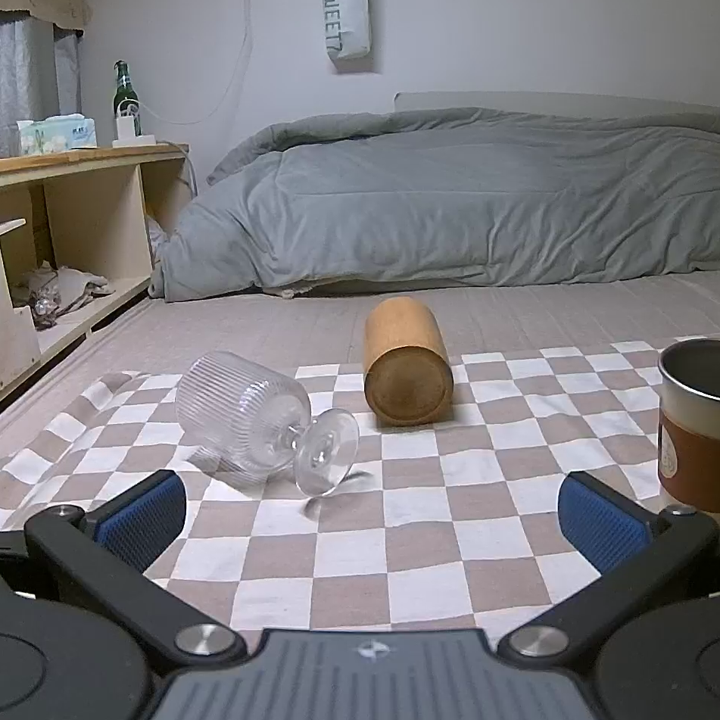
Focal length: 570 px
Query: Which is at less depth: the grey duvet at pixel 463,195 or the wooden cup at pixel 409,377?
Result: The wooden cup.
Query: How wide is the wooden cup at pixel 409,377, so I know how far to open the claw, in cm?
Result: 6.3 centimetres.
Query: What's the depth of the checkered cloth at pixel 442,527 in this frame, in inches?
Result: 12.5 inches.
